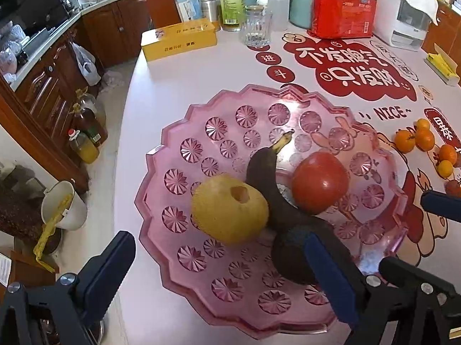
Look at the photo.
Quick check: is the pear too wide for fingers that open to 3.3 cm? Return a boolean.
true

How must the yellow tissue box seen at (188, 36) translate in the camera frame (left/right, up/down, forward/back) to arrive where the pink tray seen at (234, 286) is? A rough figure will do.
right: 8 cm, down: 42 cm and back: 27 cm

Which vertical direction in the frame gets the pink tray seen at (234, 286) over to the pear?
up

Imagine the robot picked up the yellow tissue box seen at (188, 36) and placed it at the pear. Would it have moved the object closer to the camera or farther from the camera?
closer

